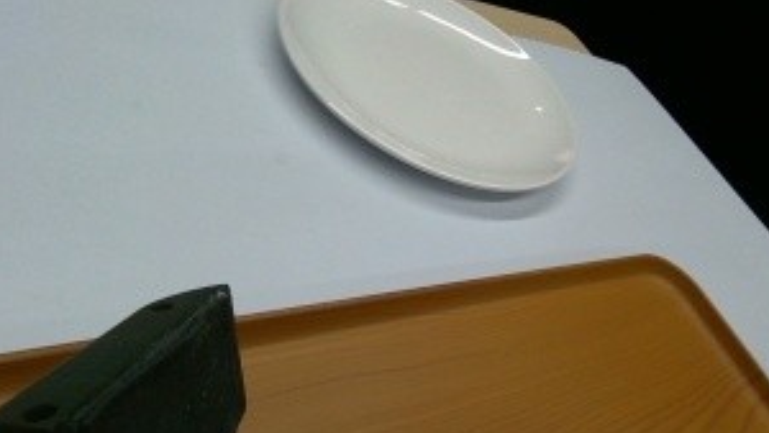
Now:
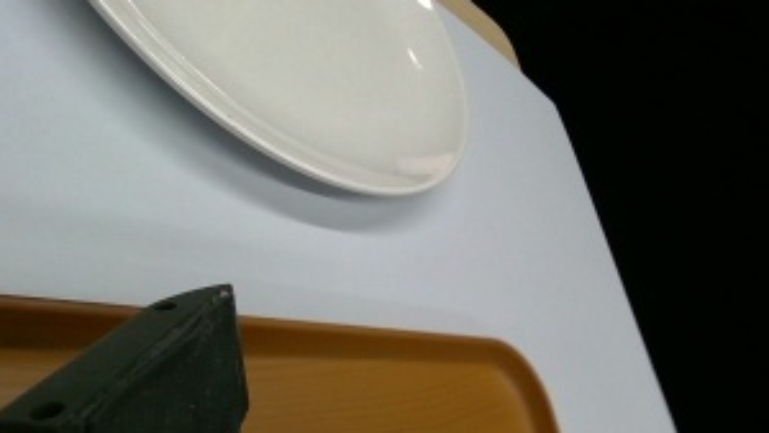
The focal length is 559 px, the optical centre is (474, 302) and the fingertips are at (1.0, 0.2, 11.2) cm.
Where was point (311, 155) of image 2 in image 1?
[476, 175]
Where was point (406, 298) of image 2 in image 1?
[572, 247]
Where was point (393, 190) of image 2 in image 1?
[537, 185]
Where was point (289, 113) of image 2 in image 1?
[461, 160]
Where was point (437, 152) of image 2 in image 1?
[559, 151]
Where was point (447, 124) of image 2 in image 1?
[560, 133]
